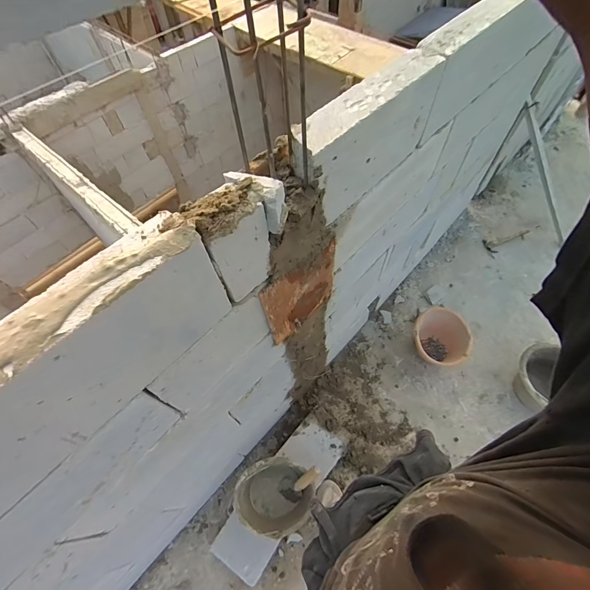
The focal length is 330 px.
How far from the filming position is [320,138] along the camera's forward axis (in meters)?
0.514

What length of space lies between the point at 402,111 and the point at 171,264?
52.1cm

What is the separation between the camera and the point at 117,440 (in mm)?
562

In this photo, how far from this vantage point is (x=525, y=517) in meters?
0.192

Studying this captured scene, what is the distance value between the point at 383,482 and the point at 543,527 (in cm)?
40.8

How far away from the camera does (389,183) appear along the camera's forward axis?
0.807 metres

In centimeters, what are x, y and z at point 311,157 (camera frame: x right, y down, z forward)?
(2.5, -21.2, 50.5)

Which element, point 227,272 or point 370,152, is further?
point 370,152

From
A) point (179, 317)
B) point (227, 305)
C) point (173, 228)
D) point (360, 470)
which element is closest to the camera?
point (173, 228)

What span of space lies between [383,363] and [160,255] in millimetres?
1416

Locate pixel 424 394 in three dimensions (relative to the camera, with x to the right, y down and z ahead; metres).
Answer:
(0.599, 0.458, 1.528)

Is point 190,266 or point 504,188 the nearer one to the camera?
point 190,266

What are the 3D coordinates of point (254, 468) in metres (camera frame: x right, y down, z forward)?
(-0.141, 0.605, 1.175)

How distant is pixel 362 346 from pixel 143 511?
3.772 feet

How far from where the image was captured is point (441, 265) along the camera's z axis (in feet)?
6.453

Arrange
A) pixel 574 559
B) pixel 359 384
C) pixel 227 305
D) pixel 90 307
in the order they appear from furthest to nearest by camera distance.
1. pixel 359 384
2. pixel 227 305
3. pixel 90 307
4. pixel 574 559

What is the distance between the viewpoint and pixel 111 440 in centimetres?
54.6

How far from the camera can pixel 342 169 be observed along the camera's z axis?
588 mm

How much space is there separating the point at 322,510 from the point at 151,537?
0.840m

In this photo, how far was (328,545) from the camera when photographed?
50.4 centimetres

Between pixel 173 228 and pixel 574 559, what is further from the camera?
pixel 173 228

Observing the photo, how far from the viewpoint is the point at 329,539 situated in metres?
0.509

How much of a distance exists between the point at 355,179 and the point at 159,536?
4.204ft
